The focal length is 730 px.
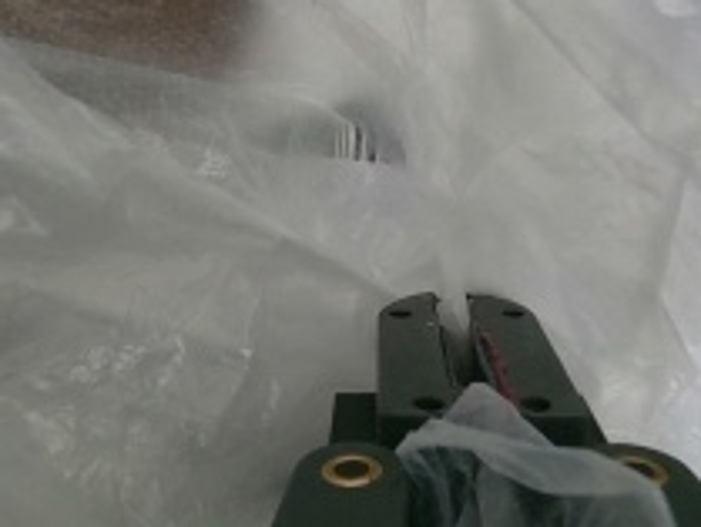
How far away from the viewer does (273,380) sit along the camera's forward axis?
0.461 ft

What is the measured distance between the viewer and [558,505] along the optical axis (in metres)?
0.068

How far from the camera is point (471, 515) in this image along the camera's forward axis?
73 millimetres

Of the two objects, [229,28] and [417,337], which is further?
[229,28]

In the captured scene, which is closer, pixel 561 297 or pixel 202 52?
pixel 561 297

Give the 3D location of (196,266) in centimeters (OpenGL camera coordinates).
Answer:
(-3.2, -0.1, -15.5)

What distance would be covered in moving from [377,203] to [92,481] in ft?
0.270

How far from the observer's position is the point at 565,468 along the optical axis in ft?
0.228

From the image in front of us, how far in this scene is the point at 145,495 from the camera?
12.3 cm

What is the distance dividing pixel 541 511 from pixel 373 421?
0.026 m

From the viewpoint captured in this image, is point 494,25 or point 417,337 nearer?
point 417,337

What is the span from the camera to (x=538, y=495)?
0.232 feet

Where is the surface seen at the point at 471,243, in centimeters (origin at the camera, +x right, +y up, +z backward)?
(2.7, 0.4, -16.0)

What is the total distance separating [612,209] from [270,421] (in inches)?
3.71

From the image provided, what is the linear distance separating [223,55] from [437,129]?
5.6 cm

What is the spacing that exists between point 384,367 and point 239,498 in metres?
0.050

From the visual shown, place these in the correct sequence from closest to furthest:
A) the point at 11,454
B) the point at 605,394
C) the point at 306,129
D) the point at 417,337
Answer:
the point at 417,337 < the point at 11,454 < the point at 605,394 < the point at 306,129

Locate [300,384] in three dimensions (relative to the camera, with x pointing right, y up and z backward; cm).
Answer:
(-1.0, -2.3, -14.0)

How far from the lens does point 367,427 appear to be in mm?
89

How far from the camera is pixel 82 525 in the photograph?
11.7 cm

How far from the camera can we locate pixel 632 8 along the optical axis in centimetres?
19.2

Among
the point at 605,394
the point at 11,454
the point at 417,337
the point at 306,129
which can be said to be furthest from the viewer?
the point at 306,129

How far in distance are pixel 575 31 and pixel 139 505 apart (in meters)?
0.151
